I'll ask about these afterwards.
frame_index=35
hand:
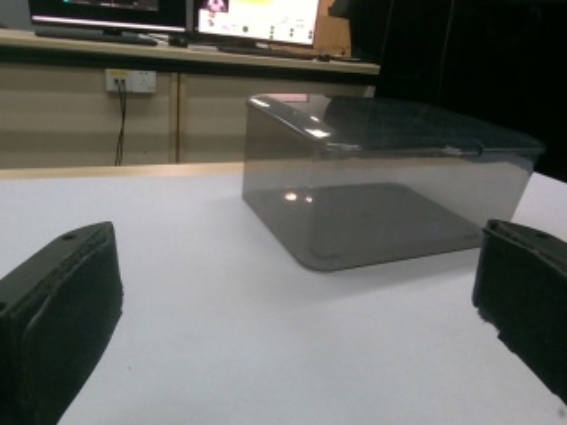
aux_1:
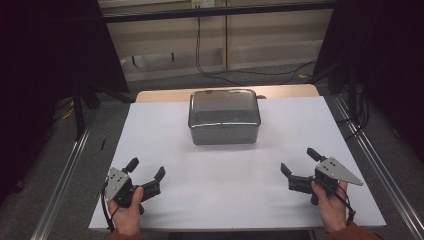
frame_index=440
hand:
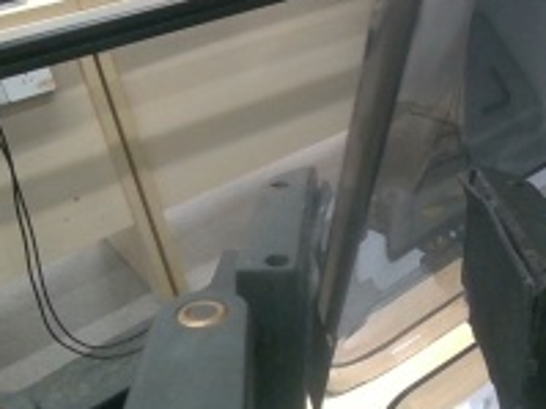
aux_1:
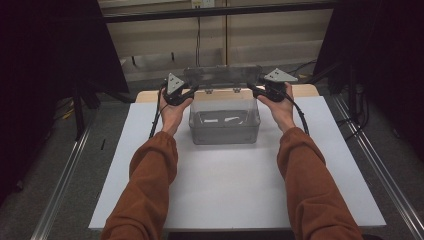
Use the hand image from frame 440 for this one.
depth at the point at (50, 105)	1.18 metres
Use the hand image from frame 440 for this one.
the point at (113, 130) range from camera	1.27 metres
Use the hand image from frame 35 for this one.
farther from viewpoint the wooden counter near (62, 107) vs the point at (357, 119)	the wooden counter near (62, 107)
